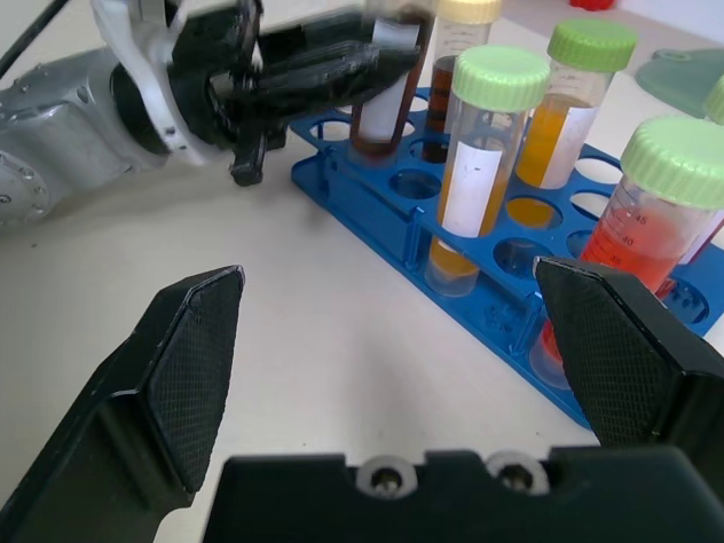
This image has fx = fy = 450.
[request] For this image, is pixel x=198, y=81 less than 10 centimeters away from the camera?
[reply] no
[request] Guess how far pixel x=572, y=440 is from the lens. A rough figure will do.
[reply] The depth is 19 centimeters.
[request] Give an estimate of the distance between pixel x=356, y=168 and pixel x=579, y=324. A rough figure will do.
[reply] About 17 centimeters apart.
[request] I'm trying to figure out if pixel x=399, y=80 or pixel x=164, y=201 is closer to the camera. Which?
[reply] Should be pixel x=399, y=80.
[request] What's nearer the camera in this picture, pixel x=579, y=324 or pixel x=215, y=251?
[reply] Pixel x=579, y=324 is nearer the lens.
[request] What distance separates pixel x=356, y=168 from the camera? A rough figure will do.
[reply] The camera is 24 centimeters from pixel x=356, y=168.
